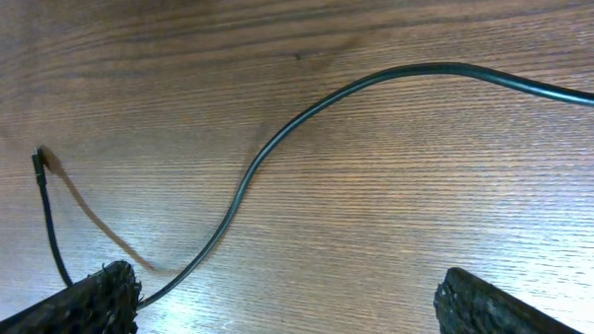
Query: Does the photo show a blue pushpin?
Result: No.
Query: What's the camera depth reading for the long thin black charger at (260, 156)?
Result: Depth: 0.195 m.
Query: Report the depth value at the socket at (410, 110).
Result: I don't see the socket anywhere in the frame.
